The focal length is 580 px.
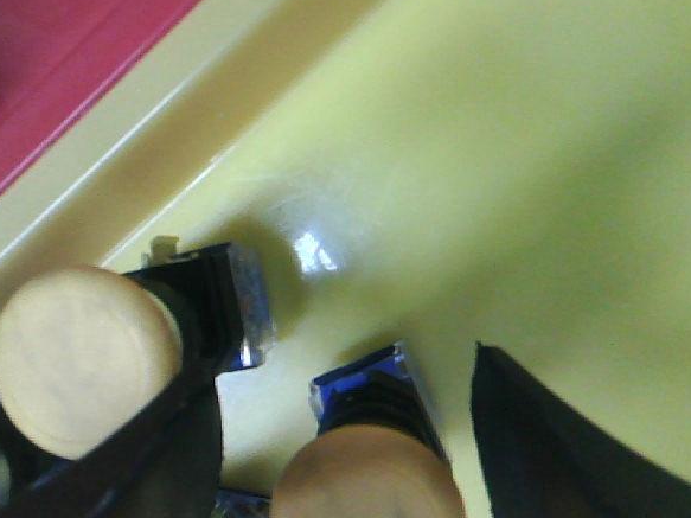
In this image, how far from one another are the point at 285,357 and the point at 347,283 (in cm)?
3.1

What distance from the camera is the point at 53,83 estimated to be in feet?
0.509

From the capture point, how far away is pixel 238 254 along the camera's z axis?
16.6cm

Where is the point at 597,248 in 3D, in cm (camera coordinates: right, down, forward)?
(7.5, -0.3, 17.4)

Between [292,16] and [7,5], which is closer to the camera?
[292,16]

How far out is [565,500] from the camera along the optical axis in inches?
2.90

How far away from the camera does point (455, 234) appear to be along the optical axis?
0.584 ft

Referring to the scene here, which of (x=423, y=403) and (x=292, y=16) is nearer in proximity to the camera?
(x=292, y=16)

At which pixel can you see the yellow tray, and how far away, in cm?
[498,146], 17.5 cm

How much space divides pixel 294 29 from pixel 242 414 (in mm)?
119

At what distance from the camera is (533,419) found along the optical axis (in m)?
0.087

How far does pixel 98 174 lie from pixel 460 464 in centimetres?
13.7

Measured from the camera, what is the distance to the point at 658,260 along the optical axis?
0.566 ft

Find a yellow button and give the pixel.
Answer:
(368, 467)

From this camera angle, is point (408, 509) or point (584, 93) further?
point (584, 93)

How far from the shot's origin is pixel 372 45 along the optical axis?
0.575 feet

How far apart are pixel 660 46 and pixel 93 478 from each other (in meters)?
0.177

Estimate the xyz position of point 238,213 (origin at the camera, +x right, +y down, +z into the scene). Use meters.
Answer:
(-0.034, -0.014, 0.184)

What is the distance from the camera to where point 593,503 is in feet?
0.219
